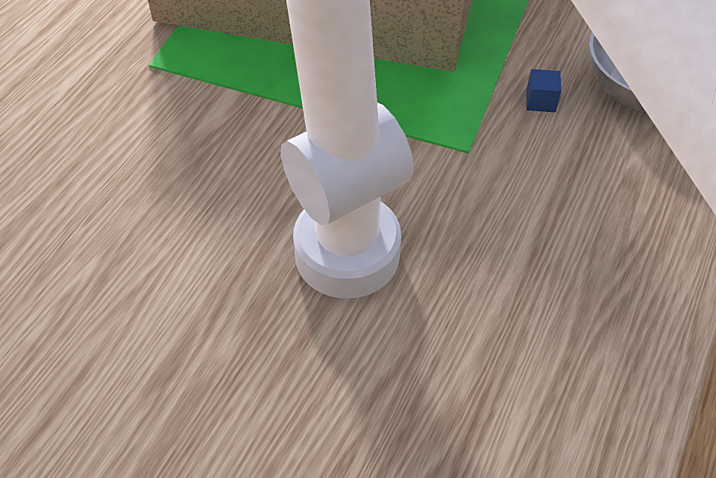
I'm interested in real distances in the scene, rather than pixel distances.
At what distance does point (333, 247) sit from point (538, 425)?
7.52 inches

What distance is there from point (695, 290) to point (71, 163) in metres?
0.520

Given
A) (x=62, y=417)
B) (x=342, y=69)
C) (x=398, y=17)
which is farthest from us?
(x=398, y=17)

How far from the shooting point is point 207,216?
687mm

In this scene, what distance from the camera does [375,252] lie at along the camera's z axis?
2.046 feet

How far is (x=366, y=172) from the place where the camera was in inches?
21.55

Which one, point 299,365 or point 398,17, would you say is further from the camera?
point 398,17

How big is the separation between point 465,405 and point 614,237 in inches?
7.73

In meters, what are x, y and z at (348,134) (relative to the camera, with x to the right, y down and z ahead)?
(-0.006, -0.065, 0.526)

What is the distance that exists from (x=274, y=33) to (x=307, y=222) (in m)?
0.247

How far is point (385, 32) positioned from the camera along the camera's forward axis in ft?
2.521

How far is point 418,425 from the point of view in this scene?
0.580 m

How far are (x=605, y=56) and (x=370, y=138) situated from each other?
34.7 centimetres

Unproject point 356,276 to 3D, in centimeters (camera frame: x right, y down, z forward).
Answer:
(-0.1, 2.8, 61.5)

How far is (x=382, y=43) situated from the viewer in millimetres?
780

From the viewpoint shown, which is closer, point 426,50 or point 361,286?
point 361,286

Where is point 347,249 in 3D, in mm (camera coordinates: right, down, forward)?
(-8, 7, 614)

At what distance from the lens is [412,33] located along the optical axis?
2.500ft

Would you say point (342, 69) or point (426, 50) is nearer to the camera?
point (342, 69)

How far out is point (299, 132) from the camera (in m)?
0.743

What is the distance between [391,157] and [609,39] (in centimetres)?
39.2

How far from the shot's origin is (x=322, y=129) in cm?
52.6

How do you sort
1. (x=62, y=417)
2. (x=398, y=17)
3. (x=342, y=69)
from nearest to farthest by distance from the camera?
(x=342, y=69) < (x=62, y=417) < (x=398, y=17)
